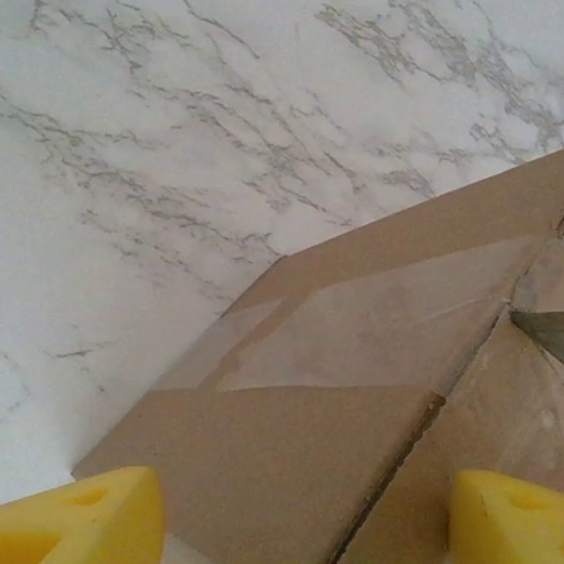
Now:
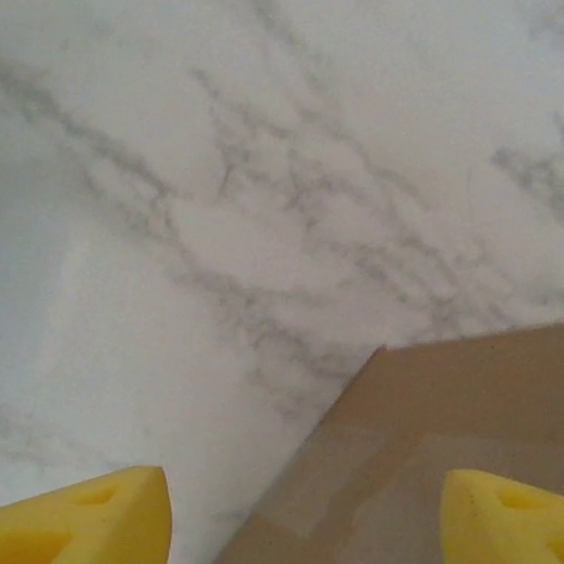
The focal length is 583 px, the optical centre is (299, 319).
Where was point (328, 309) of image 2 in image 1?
[161, 152]
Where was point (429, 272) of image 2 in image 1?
[263, 120]
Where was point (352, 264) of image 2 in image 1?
[182, 109]
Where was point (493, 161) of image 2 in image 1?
[320, 15]
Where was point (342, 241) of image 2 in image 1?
[169, 85]
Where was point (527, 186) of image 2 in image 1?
[356, 43]
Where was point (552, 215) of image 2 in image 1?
[382, 73]
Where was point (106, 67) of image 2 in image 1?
out of view
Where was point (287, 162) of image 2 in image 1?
[103, 3]
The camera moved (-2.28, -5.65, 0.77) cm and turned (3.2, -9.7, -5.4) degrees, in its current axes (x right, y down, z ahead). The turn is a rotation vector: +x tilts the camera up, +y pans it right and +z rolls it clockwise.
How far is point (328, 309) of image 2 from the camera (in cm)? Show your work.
In image 1: (161, 152)
Lens distortion: small
Without the rotation = (161, 152) rotated by (-3.2, 9.7, 5.4) degrees = (277, 183)
Parallax in y = 183 - 309 = -126 px
Pixels from centre = 183 - 319 = -136 px
Depth = (focal length * move down - pixels from centre * move ahead) / parallax = (583 * (-5.65) - (-136) * 0.77) / (-126) = (-3293.95 - (-104.72)) / (-126) = -3189.23 / (-126) = 25.3 cm
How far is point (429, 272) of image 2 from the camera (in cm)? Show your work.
In image 1: (263, 120)
Lens distortion: small
Without the rotation = (263, 120) rotated by (-3.2, 9.7, 5.4) degrees = (379, 157)
Parallax in y = 157 - 272 = -115 px
Pixels from centre = 157 - 319 = -162 px
Depth = (focal length * move down - pixels from centre * move ahead) / parallax = (583 * (-5.65) - (-162) * 0.77) / (-115) = (-3293.95 - (-124.74)) / (-115) = -3169.21 / (-115) = 27.6 cm
